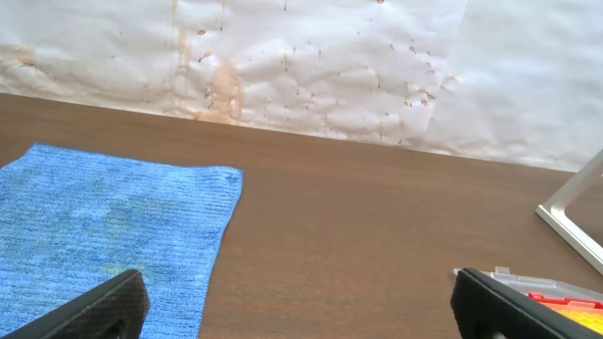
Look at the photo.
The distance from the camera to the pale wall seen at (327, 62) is 57.6 centimeters.
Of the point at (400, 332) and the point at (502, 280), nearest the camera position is the point at (400, 332).
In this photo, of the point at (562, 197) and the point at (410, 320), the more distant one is the point at (562, 197).
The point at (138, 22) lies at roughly 53.7 centimeters from the camera.
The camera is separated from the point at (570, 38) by 57.2 centimeters.
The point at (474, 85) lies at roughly 59.9 centimeters from the camera.
